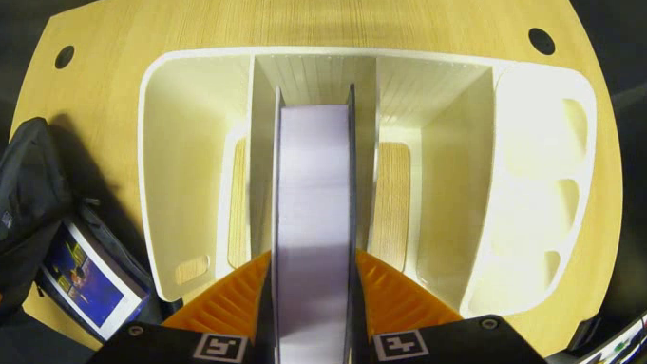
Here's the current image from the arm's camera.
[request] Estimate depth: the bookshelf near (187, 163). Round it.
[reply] 27cm.
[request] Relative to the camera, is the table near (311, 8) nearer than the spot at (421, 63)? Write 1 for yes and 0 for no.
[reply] 0
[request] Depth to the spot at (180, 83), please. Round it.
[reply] 21cm.
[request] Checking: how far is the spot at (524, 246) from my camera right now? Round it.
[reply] 19cm.
